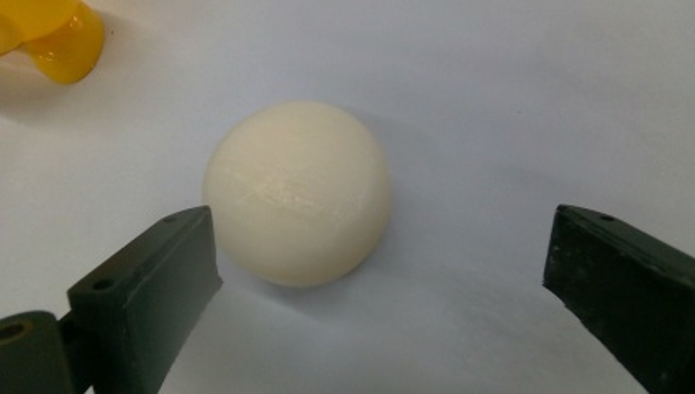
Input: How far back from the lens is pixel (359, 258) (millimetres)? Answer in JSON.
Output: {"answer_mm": 121}
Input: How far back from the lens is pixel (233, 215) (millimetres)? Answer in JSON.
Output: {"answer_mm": 117}
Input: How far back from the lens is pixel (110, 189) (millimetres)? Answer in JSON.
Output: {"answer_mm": 167}
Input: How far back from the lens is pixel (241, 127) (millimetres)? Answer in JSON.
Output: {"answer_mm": 129}
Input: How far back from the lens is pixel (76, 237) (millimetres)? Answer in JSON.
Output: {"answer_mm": 161}
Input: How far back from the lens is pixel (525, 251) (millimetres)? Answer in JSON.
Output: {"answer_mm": 141}
